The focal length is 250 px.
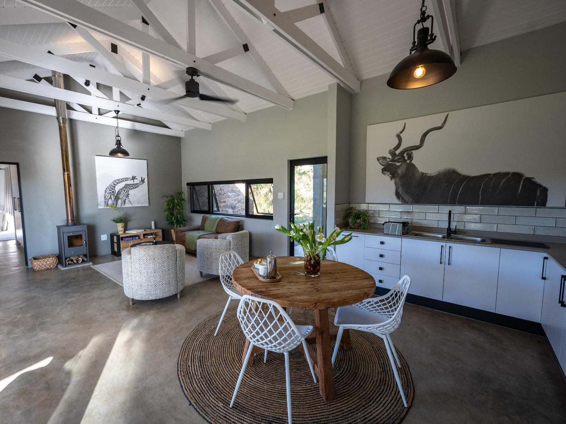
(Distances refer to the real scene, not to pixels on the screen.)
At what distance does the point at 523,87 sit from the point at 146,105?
23.4 ft

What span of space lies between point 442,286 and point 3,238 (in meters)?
11.5

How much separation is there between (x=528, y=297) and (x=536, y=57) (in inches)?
106

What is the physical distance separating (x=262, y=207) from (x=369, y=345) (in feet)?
11.8

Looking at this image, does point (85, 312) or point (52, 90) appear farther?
point (52, 90)

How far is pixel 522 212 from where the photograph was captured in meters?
3.06

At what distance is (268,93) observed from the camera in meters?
4.29

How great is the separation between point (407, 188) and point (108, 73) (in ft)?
15.7

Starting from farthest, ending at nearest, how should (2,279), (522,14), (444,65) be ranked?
(2,279), (522,14), (444,65)

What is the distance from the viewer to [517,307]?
8.77ft

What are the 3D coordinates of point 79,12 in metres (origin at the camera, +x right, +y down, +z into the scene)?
(-1.91, -1.87, 2.35)

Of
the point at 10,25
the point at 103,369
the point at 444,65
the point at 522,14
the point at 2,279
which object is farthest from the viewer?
the point at 2,279

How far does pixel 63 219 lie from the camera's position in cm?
548

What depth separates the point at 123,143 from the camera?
630 centimetres

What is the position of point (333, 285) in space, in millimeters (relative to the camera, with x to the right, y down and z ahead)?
(385, 567, 1934)

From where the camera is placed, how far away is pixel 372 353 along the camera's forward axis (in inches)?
95.5

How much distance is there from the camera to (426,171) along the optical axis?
11.9 feet

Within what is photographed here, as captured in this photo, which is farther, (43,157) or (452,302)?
(43,157)

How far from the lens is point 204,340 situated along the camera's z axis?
2582mm

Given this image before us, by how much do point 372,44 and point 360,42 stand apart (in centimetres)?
17

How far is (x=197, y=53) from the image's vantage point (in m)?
4.41

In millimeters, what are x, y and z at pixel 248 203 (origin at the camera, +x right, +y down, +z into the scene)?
(-799, -195, 5832)

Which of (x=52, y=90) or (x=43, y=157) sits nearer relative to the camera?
(x=52, y=90)
